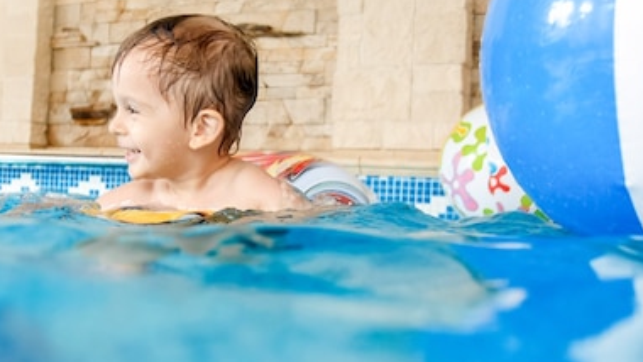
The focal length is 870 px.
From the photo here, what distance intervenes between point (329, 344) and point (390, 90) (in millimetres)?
4763

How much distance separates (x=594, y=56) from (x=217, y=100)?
122 cm

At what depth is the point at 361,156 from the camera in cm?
534

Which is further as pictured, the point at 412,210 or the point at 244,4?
the point at 244,4

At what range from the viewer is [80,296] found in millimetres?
804

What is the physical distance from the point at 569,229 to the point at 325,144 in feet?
14.5

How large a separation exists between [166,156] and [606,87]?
1.33 metres

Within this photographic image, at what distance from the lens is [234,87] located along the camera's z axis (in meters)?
2.38

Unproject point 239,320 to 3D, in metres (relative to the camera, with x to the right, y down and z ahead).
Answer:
(-0.07, 0.13, 0.79)

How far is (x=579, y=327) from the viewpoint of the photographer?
78cm

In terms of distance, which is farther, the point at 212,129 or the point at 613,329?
the point at 212,129

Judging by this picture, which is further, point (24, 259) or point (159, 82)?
point (159, 82)

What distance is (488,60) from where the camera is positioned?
161 cm

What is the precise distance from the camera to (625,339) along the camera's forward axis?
0.76 m

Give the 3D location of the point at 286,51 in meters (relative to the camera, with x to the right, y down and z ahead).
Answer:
(-0.24, -0.91, 6.10)

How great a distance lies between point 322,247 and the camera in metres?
1.02

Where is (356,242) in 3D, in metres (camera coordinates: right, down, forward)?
(0.04, 0.07, 1.05)

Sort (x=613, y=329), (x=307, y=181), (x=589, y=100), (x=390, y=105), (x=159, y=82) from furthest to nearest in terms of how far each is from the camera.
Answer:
(x=390, y=105)
(x=307, y=181)
(x=159, y=82)
(x=589, y=100)
(x=613, y=329)

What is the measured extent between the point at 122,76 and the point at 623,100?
55.1 inches

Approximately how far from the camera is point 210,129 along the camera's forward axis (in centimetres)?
236

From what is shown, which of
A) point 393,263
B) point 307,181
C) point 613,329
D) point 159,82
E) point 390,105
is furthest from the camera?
point 390,105

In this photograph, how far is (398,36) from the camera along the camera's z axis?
5.45 metres

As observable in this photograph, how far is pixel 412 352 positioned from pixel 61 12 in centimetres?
660
